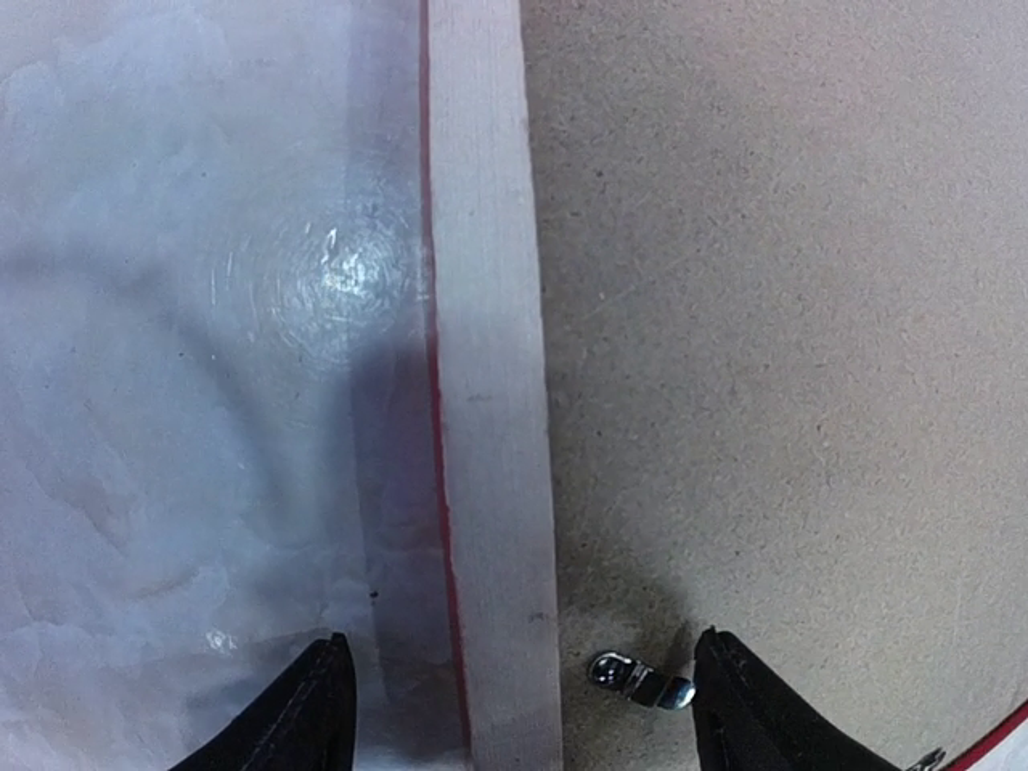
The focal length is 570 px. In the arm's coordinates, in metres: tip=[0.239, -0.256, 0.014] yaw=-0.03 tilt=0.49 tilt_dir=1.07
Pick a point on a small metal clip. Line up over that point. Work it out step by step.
Small metal clip: at (615, 673)
Spot straight below the gripper: (522, 667)
Offset right in the image ≈ 0.019 m
Offset up in the image ≈ -0.005 m
Image right, in the arm's axes = (cos(yaw), sin(yaw)) = (cos(-0.03), sin(-0.03)) = (1.000, -0.030)
Image up, in the arm's axes = (-sin(yaw), cos(yaw)) = (0.030, 1.000)
Move = offset right * image right + offset up * image up = 0.019 * (1.000, -0.030) + (-0.005) * (0.030, 1.000) = (0.019, -0.006) m
New position = tip + move = (0.239, -0.256) + (0.019, -0.006) = (0.258, -0.262) m
Length of the move = sqrt(0.019^2 + (-0.006)^2) = 0.01992 m
Lined up to begin with (within 0.02 m)? 0.01992 < 0.02, so yes
